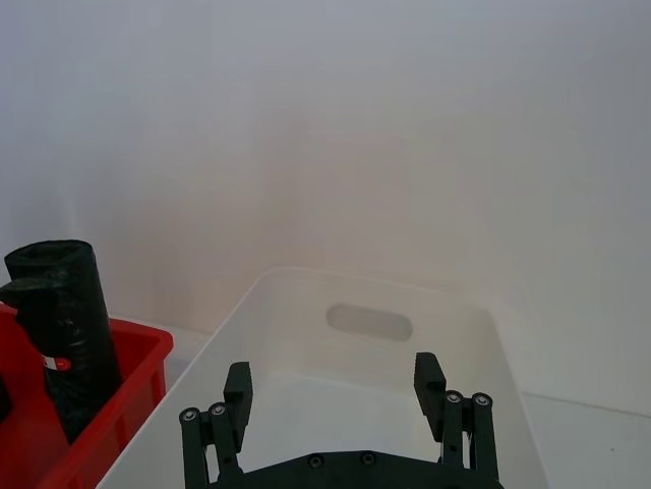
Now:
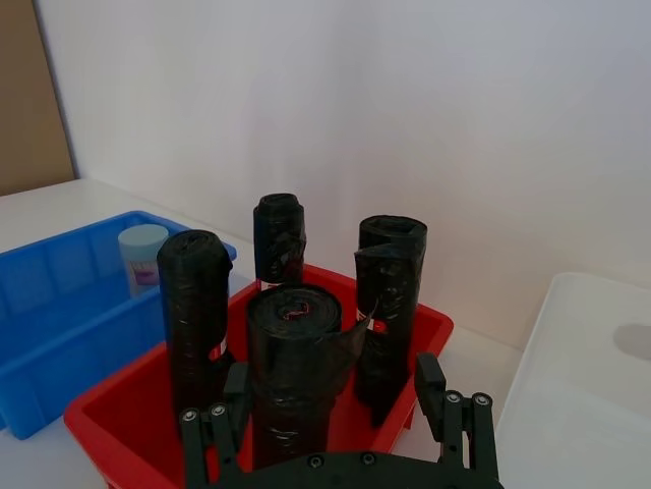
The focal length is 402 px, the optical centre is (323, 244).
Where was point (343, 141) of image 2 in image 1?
[51, 158]
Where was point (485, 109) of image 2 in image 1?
[182, 119]
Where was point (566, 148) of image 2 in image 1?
[257, 152]
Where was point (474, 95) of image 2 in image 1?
[168, 105]
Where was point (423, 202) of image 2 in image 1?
[150, 216]
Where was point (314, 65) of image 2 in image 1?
out of view
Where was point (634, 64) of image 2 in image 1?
[288, 76]
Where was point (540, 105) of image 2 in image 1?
[227, 113]
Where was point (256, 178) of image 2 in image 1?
out of view
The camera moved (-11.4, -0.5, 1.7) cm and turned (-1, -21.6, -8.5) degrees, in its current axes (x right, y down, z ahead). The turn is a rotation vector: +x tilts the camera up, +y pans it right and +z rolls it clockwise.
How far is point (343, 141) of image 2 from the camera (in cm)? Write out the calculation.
Same point in image 1: (51, 158)
Lens distortion: small
Without the rotation = (51, 158) rotated by (1, 21.6, 8.5) degrees = (246, 140)
Shift in x = 246 - 343 = -97 px
Pixels from centre = 246 - 323 = -77 px
Depth = (focal length * move right - pixels from centre * move ahead) / shift = (402 * (-11.4) - (-77) * 1.7) / (-97) = (-4582.8 - (-130.9)) / (-97) = -4451.9 / (-97) = 45.9 cm
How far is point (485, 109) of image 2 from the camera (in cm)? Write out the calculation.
Same point in image 1: (182, 119)
Lens distortion: small
Without the rotation = (182, 119) rotated by (1, 21.6, 8.5) degrees = (357, 110)
Shift in x = 357 - 485 = -128 px
Pixels from centre = 357 - 323 = 34 px
Depth = (focal length * move right - pixels from centre * move ahead) / shift = (402 * (-11.4) - 34 * 1.7) / (-128) = (-4582.8 - 57.8) / (-128) = -4640.6 / (-128) = 36.3 cm
